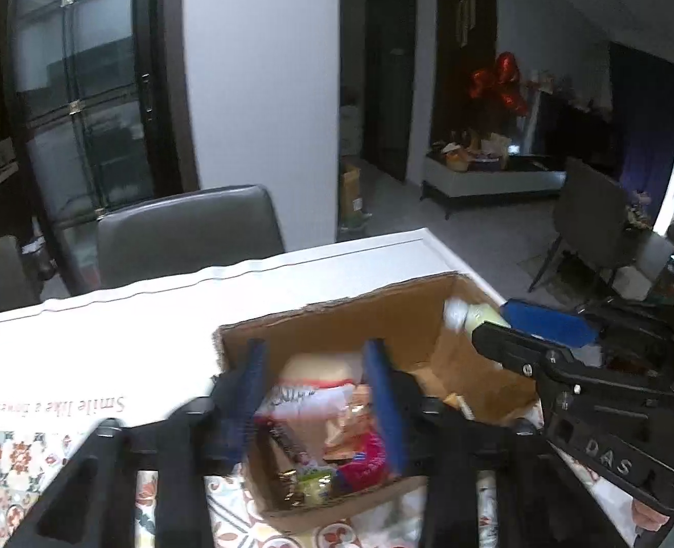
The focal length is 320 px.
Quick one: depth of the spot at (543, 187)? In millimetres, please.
2552 mm
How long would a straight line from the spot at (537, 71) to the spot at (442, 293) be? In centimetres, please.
324.8 cm
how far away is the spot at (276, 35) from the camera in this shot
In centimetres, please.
91.2 cm
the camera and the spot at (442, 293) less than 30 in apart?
yes
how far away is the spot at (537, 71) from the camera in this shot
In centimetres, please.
211.1 cm
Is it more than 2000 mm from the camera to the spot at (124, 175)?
no
